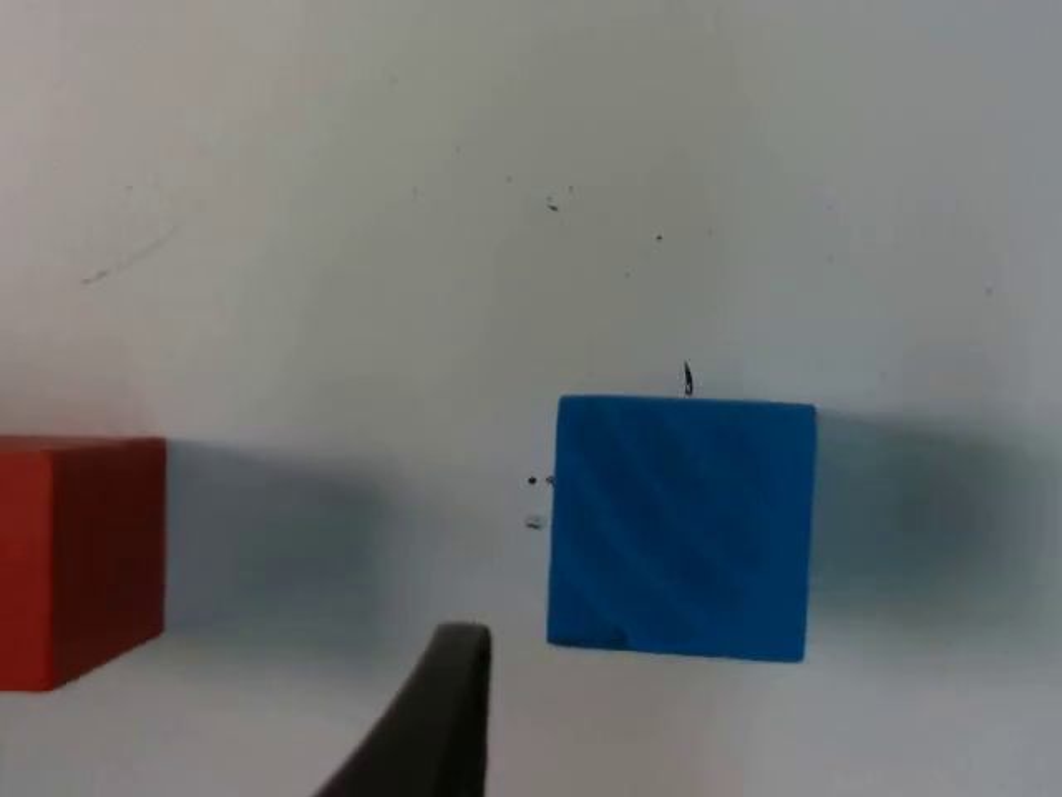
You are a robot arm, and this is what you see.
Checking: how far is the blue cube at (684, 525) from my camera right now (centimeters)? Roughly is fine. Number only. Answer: 19
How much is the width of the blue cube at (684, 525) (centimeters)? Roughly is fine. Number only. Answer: 5
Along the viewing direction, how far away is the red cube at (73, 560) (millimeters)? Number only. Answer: 215
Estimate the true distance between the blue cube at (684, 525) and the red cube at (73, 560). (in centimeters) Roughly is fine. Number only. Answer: 13
